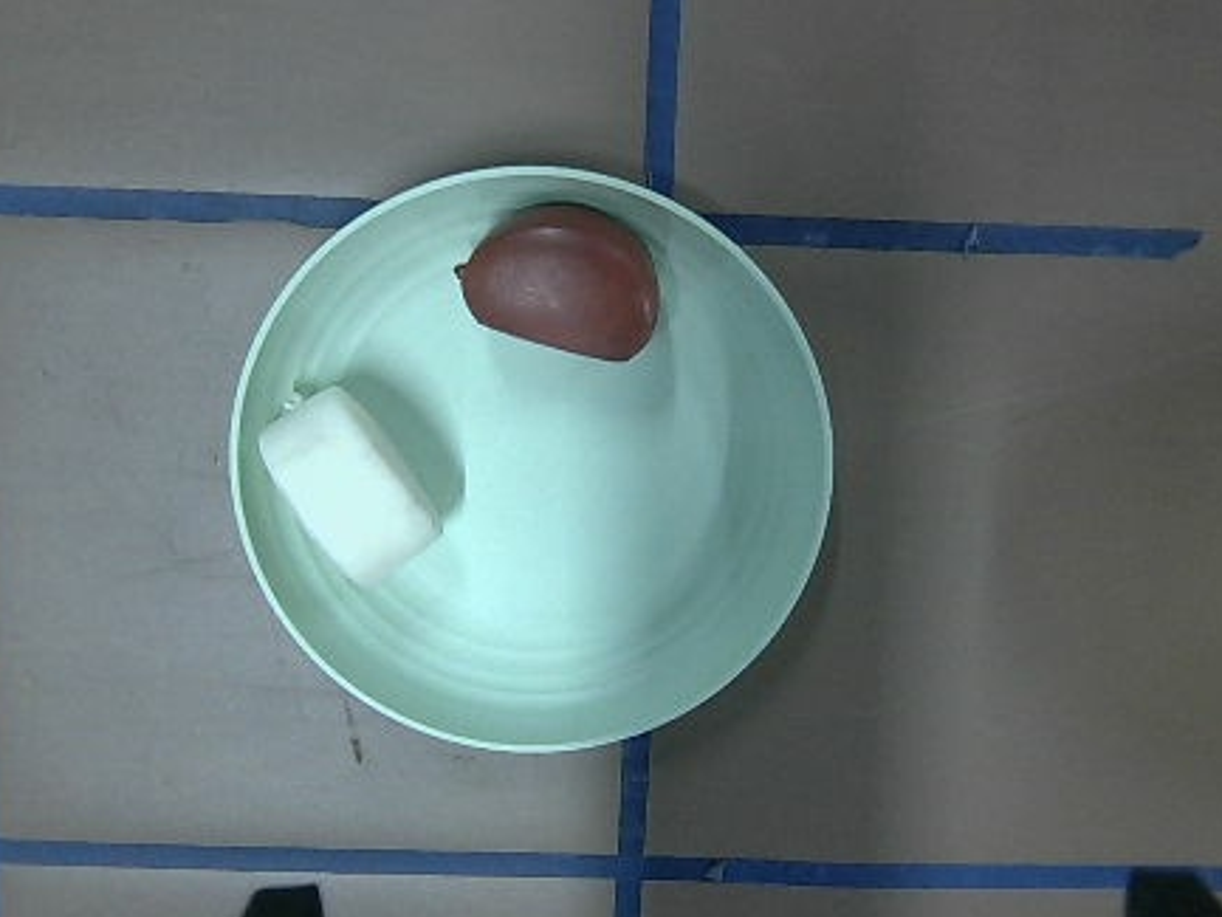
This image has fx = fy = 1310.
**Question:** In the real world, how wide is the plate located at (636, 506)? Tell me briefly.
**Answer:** The width across the plate located at (636, 506) works out to 19.8 centimeters.

